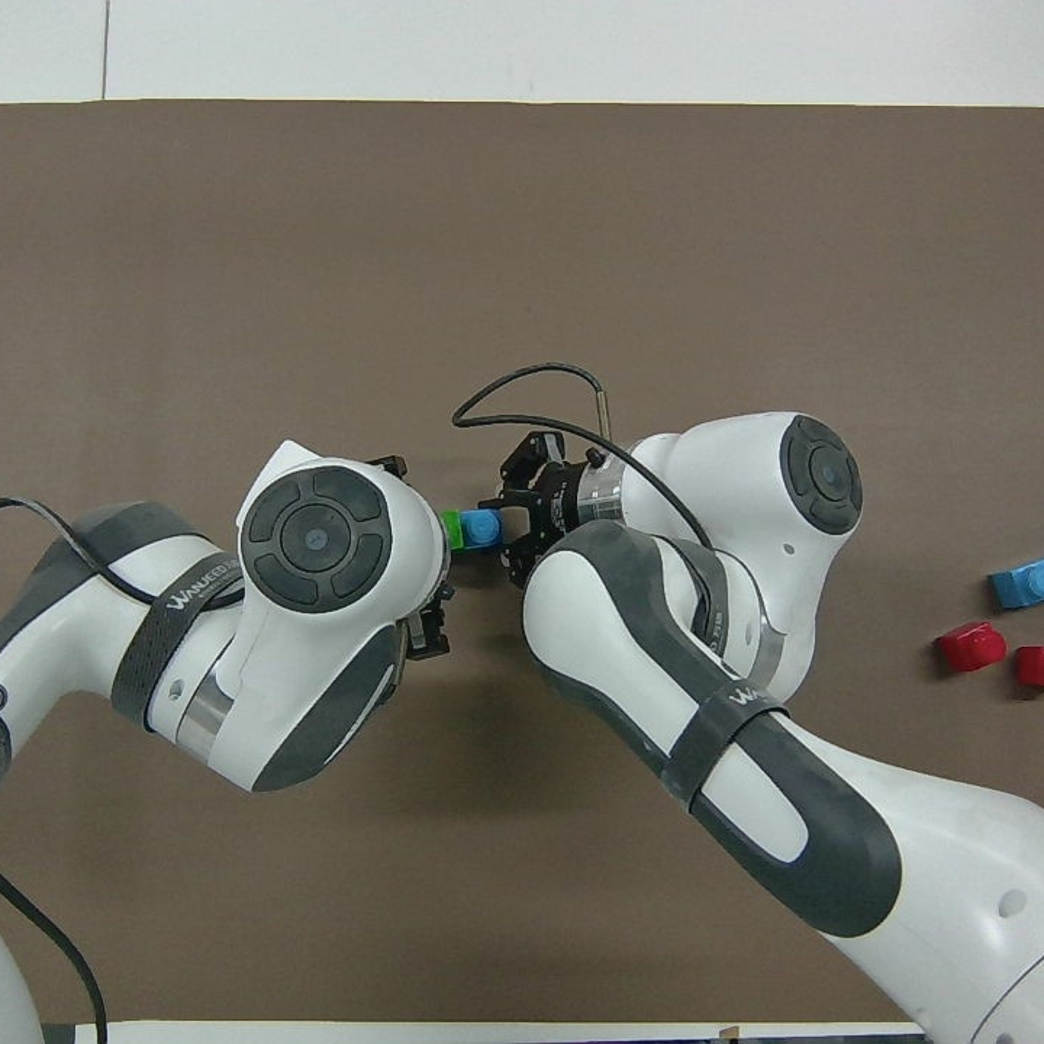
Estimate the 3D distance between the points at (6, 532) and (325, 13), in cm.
54.8
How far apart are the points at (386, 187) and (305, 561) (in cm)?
54.3
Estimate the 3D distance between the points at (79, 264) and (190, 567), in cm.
51.1
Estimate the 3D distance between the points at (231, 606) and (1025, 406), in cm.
71.5
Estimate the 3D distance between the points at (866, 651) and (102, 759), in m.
0.651
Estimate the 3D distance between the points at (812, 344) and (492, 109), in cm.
35.6
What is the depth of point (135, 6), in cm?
91.4
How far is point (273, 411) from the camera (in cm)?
87.7
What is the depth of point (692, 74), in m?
0.911
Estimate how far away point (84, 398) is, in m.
0.871
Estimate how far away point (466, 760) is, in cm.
83.8
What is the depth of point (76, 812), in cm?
82.1
